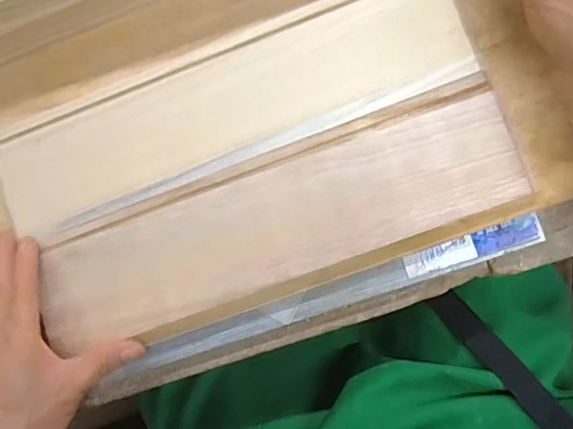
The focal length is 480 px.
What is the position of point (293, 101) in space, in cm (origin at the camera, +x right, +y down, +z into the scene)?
(0.6, -8.5, 35.9)

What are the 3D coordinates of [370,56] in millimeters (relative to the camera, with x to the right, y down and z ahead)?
(62, -117, 351)

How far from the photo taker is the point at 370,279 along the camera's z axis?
13.80 inches

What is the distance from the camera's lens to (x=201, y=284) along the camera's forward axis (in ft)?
1.16

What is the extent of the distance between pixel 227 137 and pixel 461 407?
0.28 meters

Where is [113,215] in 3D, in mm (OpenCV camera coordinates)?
(-131, 1, 375)

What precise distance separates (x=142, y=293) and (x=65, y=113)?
0.506 feet

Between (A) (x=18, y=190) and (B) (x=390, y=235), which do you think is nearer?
(B) (x=390, y=235)

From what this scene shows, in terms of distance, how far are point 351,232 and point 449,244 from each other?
74 mm

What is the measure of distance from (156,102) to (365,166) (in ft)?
0.56

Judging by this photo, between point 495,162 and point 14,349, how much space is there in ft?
1.17

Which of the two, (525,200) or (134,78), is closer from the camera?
(525,200)

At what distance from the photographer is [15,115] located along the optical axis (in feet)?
1.31

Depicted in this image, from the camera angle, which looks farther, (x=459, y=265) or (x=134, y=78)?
(x=134, y=78)

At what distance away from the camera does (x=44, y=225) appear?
0.39 meters

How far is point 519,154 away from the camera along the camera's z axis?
0.33 metres

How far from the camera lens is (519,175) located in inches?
12.78

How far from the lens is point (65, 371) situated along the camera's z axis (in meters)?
0.35

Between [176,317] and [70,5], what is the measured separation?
0.25m

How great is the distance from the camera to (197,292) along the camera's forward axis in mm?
356

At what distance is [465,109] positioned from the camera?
0.34 metres
